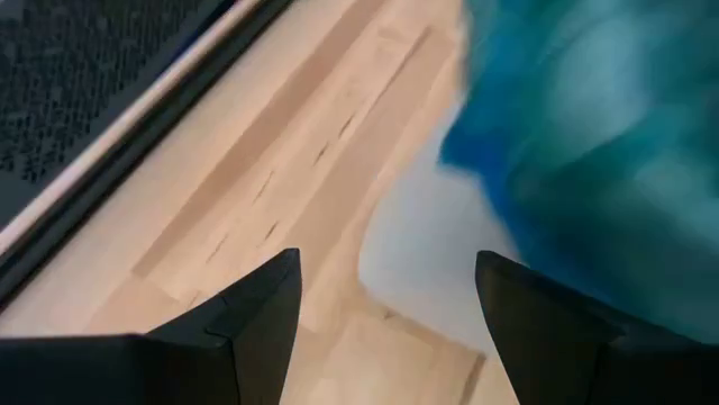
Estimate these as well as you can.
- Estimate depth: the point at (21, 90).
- It's roughly 49.6 centimeters from the lens.
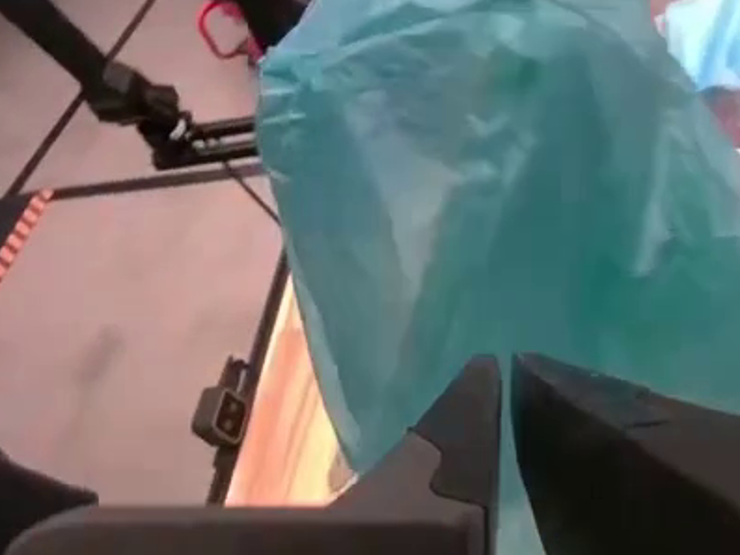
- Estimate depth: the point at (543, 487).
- It's roughly 8.3 centimeters from the lens.
